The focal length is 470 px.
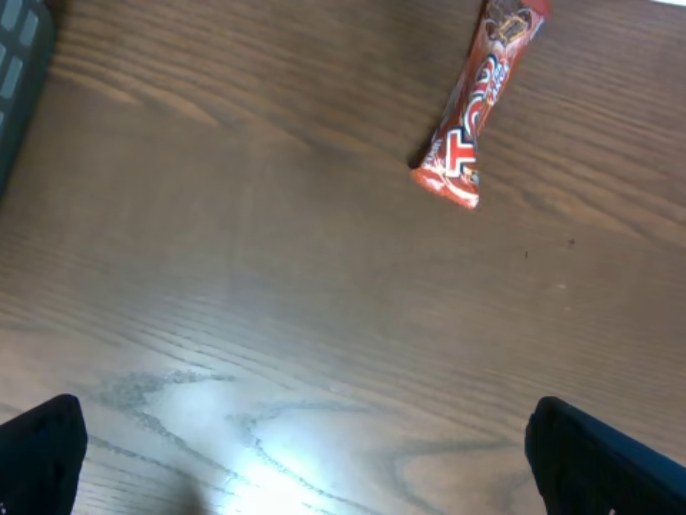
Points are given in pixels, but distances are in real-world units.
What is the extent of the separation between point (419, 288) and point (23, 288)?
30.6 cm

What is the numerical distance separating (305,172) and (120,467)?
10.60 inches

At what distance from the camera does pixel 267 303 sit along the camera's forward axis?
14.01 inches

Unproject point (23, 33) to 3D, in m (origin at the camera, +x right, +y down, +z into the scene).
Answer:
(-0.205, -0.144, 0.280)

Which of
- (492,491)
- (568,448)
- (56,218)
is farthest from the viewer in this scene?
(492,491)

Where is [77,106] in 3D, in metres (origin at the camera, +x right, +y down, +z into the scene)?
(-0.203, -0.116, 0.339)

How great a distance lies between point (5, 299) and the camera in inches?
13.12

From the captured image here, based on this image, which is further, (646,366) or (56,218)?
(646,366)

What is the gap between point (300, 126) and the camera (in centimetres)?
35.8

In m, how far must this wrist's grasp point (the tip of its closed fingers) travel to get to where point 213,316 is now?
0.273

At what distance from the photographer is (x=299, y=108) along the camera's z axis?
35.8 cm

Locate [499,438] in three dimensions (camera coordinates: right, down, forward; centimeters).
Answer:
(12.3, 14.3, 37.6)

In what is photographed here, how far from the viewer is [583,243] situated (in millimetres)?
383

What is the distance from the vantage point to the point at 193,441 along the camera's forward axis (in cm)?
35.0

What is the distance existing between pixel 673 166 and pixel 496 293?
178 mm

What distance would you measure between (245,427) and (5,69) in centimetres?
29.6

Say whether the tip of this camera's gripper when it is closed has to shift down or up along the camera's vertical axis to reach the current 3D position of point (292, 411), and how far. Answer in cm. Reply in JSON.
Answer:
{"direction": "down", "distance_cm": 8.5}

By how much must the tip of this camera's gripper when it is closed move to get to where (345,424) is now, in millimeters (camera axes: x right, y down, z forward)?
(10, 96, 268)

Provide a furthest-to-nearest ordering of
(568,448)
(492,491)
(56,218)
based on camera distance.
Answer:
(492,491) > (56,218) > (568,448)

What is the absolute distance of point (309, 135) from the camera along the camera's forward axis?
0.359 meters

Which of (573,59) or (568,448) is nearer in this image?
(568,448)

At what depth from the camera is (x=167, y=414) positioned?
34.8cm

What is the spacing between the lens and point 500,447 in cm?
37.7

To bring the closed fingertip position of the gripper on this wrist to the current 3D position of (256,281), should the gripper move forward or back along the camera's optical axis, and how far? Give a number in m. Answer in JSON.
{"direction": "forward", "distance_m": 0.260}

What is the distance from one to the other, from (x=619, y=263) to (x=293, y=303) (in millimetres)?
262

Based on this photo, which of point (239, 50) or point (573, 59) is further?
point (573, 59)

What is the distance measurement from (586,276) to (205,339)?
0.305 m
